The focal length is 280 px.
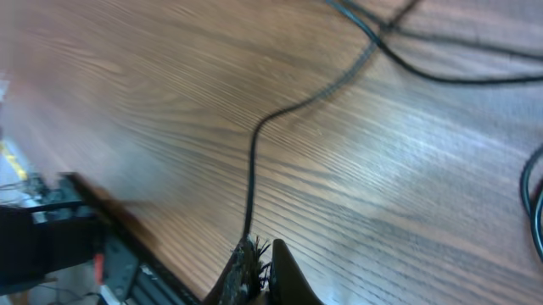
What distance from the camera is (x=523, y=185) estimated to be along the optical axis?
0.617 feet

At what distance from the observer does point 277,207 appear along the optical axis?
0.280m

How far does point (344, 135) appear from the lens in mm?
251

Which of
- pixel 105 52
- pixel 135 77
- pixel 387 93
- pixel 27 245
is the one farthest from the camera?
pixel 105 52

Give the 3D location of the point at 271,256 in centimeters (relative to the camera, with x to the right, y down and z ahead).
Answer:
(0.2, 10.8, 28.1)

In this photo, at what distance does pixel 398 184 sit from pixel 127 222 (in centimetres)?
36.4

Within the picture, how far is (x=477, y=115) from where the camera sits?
203mm

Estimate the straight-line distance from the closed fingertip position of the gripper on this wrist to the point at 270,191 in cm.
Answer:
19.0

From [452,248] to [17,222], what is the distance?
420 millimetres

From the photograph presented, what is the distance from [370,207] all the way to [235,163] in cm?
14.8

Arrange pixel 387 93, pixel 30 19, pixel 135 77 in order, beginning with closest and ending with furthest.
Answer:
pixel 387 93
pixel 135 77
pixel 30 19

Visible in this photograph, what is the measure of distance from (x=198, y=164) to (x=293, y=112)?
5.36 inches

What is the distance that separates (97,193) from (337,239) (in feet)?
1.277

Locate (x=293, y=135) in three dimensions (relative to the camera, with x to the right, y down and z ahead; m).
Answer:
(0.024, -0.015, 0.276)

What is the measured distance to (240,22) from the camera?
1.041 ft

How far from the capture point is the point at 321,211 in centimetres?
25.7

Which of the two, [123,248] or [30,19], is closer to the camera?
[123,248]

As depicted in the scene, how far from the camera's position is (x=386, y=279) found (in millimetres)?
227

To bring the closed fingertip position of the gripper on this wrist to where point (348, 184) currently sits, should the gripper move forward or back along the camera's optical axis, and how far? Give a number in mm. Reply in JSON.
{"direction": "forward", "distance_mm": 152}

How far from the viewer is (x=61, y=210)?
38.0 cm

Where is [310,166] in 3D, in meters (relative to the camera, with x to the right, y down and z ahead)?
(0.040, 0.015, 0.265)

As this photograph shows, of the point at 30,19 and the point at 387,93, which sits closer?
the point at 387,93

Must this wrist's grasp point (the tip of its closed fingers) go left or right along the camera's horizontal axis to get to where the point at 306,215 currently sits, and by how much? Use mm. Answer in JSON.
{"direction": "right", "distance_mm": 36}

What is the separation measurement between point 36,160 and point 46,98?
0.127 m

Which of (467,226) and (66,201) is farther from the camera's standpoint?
(66,201)

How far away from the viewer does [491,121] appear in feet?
0.652

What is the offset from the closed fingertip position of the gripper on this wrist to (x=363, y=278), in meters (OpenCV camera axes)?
(0.081, 0.075, 0.141)
